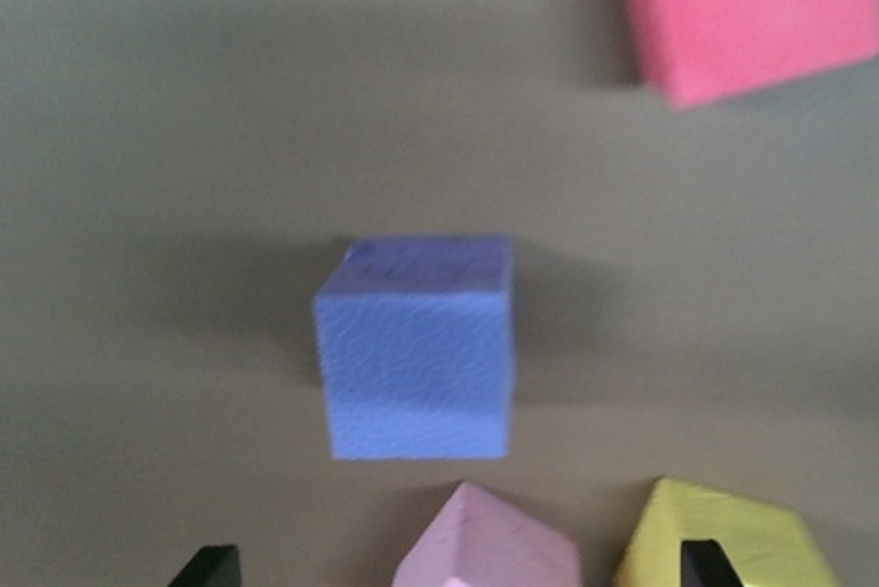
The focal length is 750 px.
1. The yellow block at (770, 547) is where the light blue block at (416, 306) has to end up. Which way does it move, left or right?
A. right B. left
A. right
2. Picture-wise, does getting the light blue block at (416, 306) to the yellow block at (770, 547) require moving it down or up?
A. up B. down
B. down
